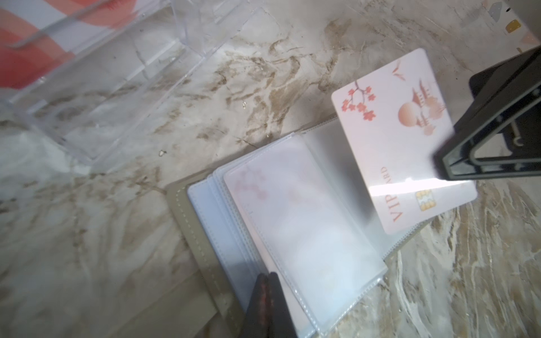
I'm trying to tell which is farther from the camera, the spot at [476, 252] or the open card holder seen at [202, 242]. Tell me briefly.

The spot at [476, 252], by depth.

Any idea how far the spot at [269, 169] is from the open card holder seen at [202, 242]? A rough figure will do. Tell me briefly.

My estimate is 51 mm.

Calculate the distance from the spot at [466, 194] to the white-pinkish card seen at [404, 140]. A rough figure will do. Tell me briefly.

46 mm or so.

Measure the spot at [476, 252] to the spot at [466, 217], straight line. A rough figure will do. Tell me briefly.

28 mm or so.

How far back from the lens is the white-pinkish card seen at [404, 140]? A rough figure will do. Tell me briefly.

About 110 mm.

Which is farther away in this picture, the spot at [466, 194] or the spot at [466, 217]? Tell me briefly.

The spot at [466, 217], by depth.

The spot at [97, 111] is how far from the camera? A rough figure will do. Tell me briefly.

104 mm or so.

Measure how far the spot at [97, 111] and the spot at [419, 322] are from each other. A rough figure will do. Tell me briefly.

I'd say 233 mm.

